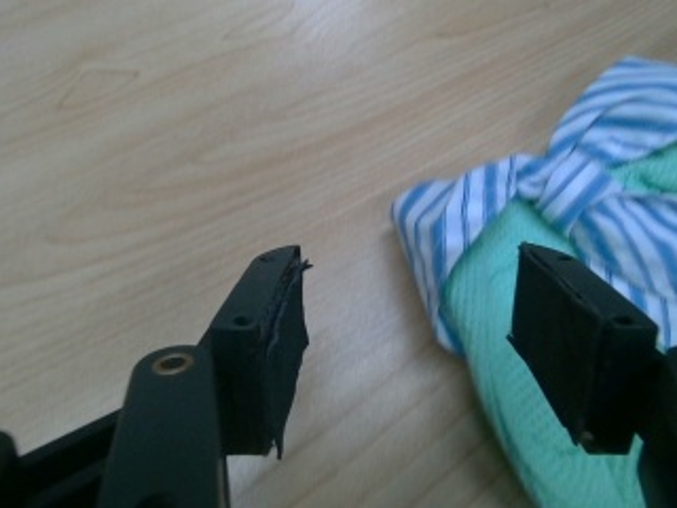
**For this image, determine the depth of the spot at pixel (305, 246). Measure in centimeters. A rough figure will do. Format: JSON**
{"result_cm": 15}

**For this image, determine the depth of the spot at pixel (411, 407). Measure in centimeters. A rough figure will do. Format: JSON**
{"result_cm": 13}

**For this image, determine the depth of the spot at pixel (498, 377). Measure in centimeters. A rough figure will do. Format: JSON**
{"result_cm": 12}

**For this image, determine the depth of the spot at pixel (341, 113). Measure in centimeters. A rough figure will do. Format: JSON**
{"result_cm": 18}

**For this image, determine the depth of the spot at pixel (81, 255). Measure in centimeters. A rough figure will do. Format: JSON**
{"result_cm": 15}

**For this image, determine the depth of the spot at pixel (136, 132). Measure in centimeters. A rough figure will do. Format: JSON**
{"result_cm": 17}

